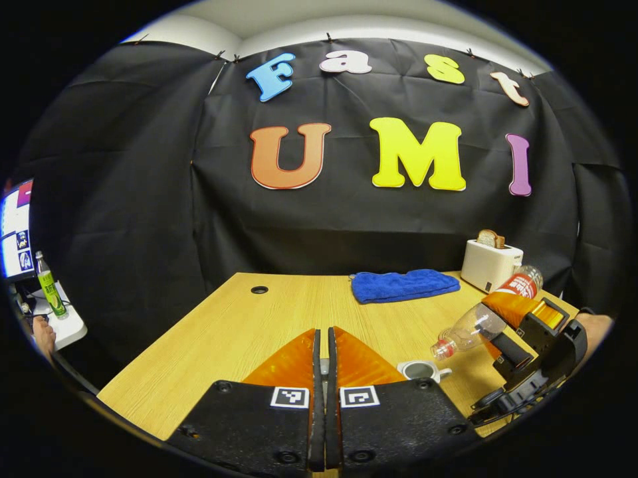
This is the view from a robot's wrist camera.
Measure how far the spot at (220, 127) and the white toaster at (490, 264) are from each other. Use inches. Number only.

43.7

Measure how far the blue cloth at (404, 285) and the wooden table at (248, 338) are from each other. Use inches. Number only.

17.2

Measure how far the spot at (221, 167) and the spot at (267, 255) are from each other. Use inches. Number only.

16.7

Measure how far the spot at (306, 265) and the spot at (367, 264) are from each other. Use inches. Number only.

8.2

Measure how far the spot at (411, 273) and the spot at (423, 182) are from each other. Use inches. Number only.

13.6

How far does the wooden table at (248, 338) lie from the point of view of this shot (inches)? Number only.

13.9

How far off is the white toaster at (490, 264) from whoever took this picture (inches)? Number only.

18.4

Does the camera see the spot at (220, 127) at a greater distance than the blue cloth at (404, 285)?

Yes.

